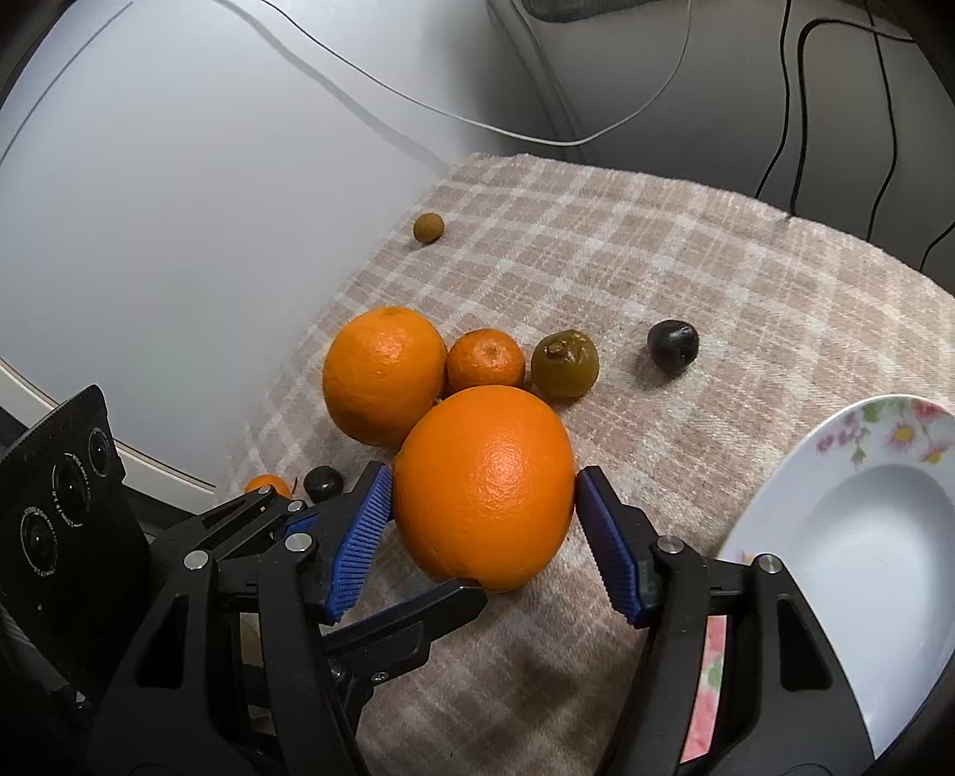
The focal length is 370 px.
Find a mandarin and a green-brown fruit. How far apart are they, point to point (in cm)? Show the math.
Mandarin: at (486, 359), depth ≈ 17.5 cm
Green-brown fruit: at (564, 364), depth ≈ 16.0 cm
Gap across the image ≈ 3.5 cm
Depth gap = 17.5 - 16.0 = 1.5 cm
Total distance = √(gap across the image² + depth gap²) = √(3.5² + 1.5²) = 3.8 cm
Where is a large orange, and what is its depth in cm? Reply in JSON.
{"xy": [483, 483], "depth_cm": 10.2}
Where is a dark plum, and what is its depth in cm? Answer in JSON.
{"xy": [672, 345], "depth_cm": 14.6}
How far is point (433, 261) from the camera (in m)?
0.285
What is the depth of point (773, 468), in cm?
11.4
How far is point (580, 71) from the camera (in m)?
0.300
